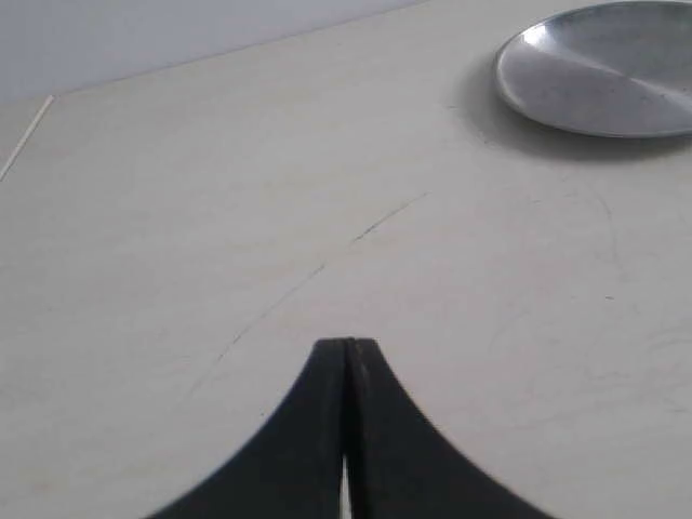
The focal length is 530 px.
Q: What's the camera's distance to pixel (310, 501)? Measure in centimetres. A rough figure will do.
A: 6 centimetres
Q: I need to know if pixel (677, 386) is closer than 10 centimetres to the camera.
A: No
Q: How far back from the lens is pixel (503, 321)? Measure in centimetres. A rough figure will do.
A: 29 centimetres
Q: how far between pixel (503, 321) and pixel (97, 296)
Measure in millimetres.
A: 279 millimetres
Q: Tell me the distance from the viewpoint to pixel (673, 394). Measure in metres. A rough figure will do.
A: 0.25 metres
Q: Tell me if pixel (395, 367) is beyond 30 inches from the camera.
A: No
